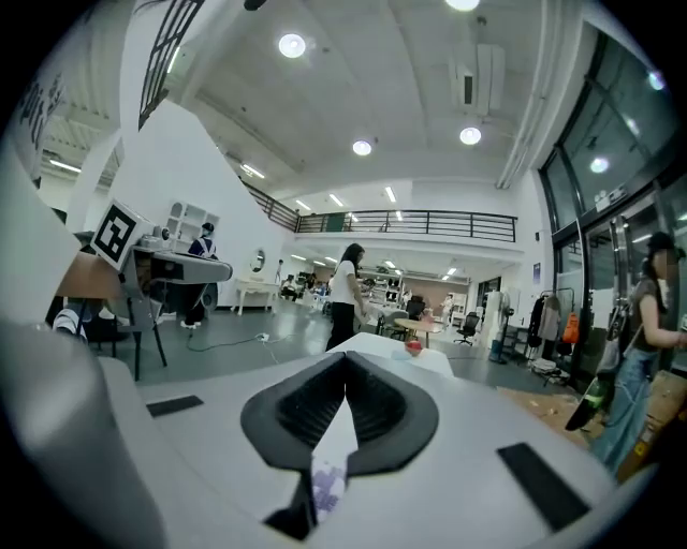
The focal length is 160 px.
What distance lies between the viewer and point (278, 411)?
61mm

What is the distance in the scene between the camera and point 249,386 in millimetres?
56

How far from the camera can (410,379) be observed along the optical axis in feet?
0.226

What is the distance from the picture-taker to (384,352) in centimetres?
85.6

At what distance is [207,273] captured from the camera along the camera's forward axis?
6.74 inches

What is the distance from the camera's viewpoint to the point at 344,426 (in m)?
0.309
